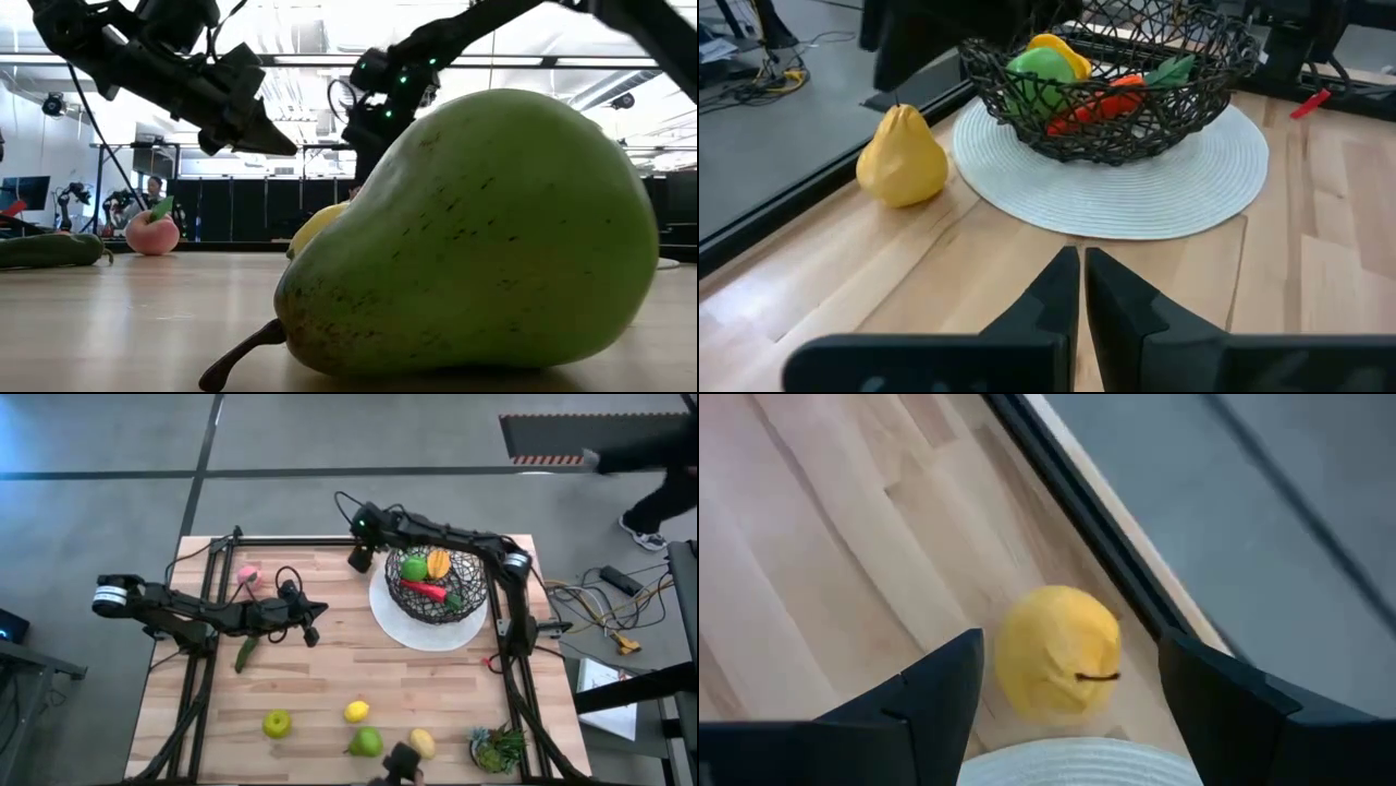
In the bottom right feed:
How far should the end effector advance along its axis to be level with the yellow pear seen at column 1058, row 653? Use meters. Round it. 0.06 m
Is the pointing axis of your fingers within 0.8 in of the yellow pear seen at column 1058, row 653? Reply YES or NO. NO
